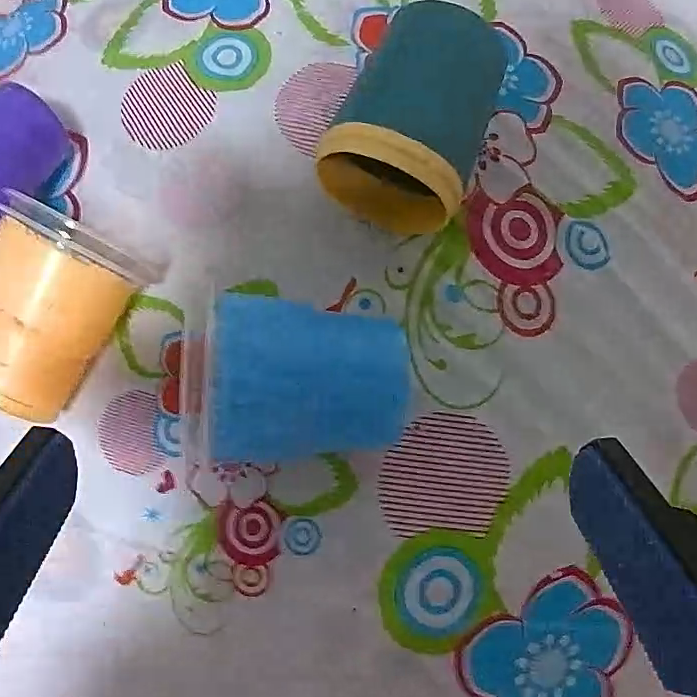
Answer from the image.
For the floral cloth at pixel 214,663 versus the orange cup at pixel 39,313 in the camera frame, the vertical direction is down.
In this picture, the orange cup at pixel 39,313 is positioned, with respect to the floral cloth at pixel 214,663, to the left.
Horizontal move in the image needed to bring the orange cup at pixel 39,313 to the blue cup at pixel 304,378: right.
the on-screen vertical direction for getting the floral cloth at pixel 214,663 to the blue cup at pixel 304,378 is up
